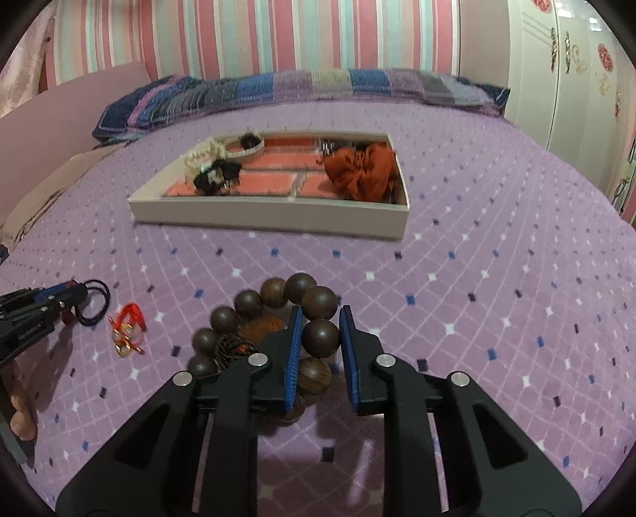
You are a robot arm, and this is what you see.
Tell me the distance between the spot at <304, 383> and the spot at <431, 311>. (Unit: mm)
About 105mm
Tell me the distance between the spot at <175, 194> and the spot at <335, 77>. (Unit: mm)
About 882mm
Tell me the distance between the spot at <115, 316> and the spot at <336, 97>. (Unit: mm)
About 1010mm
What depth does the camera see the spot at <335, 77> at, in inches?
About 32.9in
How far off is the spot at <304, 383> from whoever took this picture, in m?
About 0.098m
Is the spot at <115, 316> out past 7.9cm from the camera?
Yep
